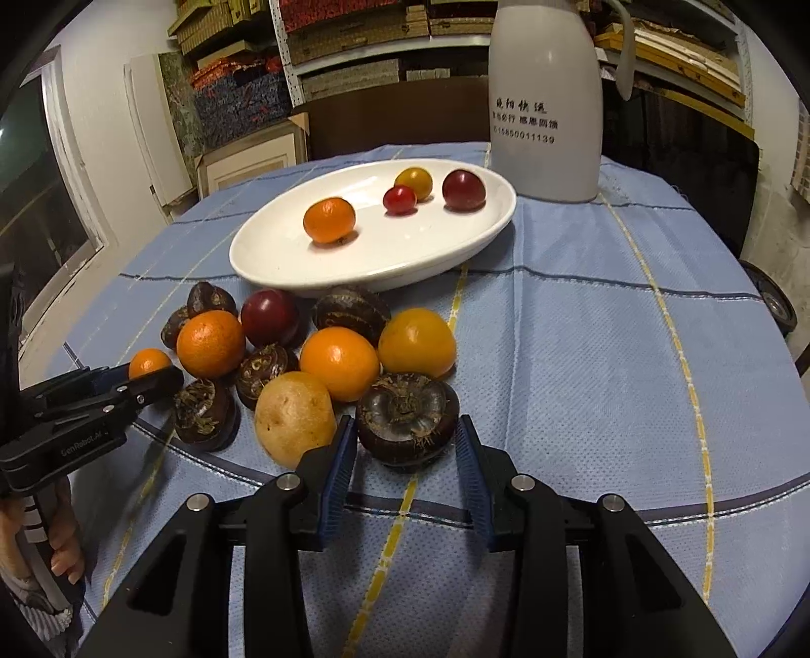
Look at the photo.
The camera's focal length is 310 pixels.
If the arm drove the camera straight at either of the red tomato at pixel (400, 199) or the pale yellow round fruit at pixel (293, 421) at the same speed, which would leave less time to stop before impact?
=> the pale yellow round fruit
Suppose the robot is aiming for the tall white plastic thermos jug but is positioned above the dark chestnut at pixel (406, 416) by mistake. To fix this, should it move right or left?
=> right
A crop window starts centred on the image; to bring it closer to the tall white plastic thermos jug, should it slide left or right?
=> right
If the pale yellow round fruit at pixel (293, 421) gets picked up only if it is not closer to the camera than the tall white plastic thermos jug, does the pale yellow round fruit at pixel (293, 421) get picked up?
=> no
